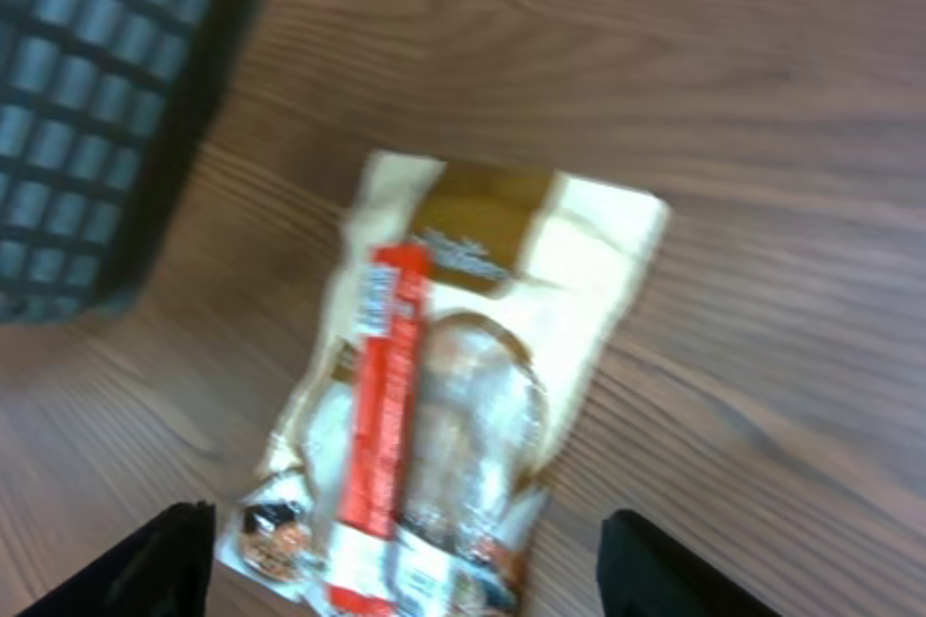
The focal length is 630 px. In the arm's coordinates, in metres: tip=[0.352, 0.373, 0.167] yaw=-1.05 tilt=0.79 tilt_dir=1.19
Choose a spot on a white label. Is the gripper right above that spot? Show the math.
White label: pixel (425, 563)
Spot straight below the gripper: (653, 461)
Error right in the image ≈ -0.085 m
Error up in the image ≈ -0.042 m
Image right, in the arm's axes = (cos(yaw), sin(yaw)) = (cos(-1.05), sin(-1.05)) = (0.498, -0.867)
Image up, in the arm's axes = (-sin(yaw), cos(yaw)) = (0.867, 0.498)
Move = error right · image right + error up · image up = -0.085 · (0.498, -0.867) + (-0.042) · (0.867, 0.498) = (-0.079, 0.053) m
Target = tip + move = (0.352, 0.373) + (-0.079, 0.053) = (0.273, 0.426) m
Distance to move = √((-0.079)² + 0.053²) = 0.095 m
Lined up (within 0.02 m)? 0.095 ≥ 0.02, so no
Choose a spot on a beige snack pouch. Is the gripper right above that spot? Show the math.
Beige snack pouch: pixel (541, 238)
Spot straight below the gripper: (653, 461)
Error right in the image ≈ -0.037 m
Error up in the image ≈ 0.090 m
Image right, in the arm's axes = (cos(yaw), sin(yaw)) = (cos(-1.05), sin(-1.05)) = (0.498, -0.867)
Image up, in the arm's axes = (-sin(yaw), cos(yaw)) = (0.867, 0.498)
Move = error right · image right + error up · image up = -0.037 · (0.498, -0.867) + 0.090 · (0.867, 0.498) = (0.060, 0.077) m
Target = tip + move = (0.352, 0.373) + (0.060, 0.077) = (0.412, 0.450) m
Distance to move = √(0.060² + 0.077²) = 0.098 m
Lined up (within 0.02 m)? 0.098 ≥ 0.02, so no
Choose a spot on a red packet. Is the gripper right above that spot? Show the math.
Red packet: pixel (395, 283)
Spot straight below the gripper: (653, 461)
Error right in the image ≈ -0.099 m
Error up in the image ≈ 0.075 m
Image right, in the arm's axes = (cos(yaw), sin(yaw)) = (cos(-1.05), sin(-1.05)) = (0.498, -0.867)
Image up, in the arm's axes = (-sin(yaw), cos(yaw)) = (0.867, 0.498)
Move = error right · image right + error up · image up = -0.099 · (0.498, -0.867) + 0.075 · (0.867, 0.498) = (0.016, 0.123) m
Target = tip + move = (0.352, 0.373) + (0.016, 0.123) = (0.368, 0.496) m
Distance to move = √(0.016² + 0.123²) = 0.124 m
Lined up (within 0.02 m)? 0.124 ≥ 0.02, so no
